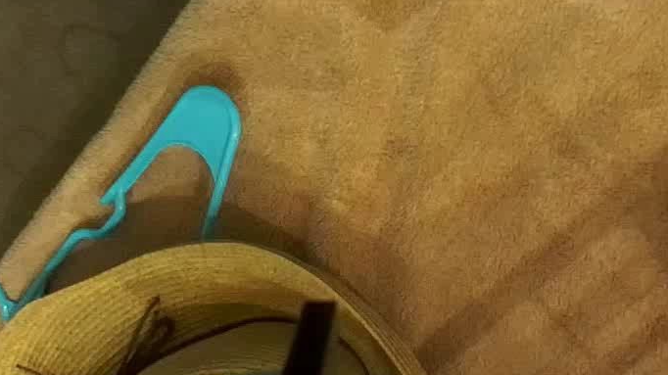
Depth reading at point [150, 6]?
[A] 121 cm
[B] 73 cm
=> [A]
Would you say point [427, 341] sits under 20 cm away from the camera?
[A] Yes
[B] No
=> [B]
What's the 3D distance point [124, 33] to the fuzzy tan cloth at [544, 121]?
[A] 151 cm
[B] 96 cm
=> [B]
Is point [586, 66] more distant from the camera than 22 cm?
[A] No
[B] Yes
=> [B]
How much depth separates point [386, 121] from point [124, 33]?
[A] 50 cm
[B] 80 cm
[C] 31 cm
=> [B]
